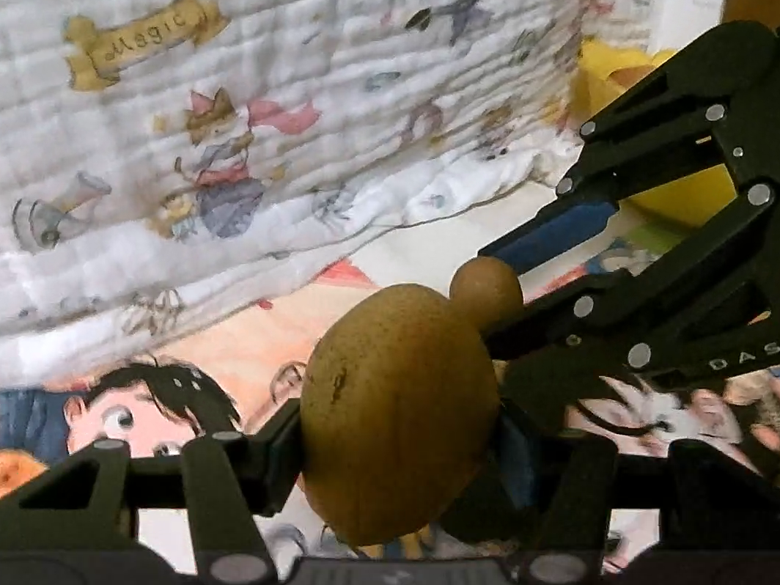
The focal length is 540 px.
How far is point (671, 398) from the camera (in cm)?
24.8
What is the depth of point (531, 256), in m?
0.21
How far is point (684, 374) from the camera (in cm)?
12.6
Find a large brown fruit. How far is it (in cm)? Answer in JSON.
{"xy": [399, 416], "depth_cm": 12.6}
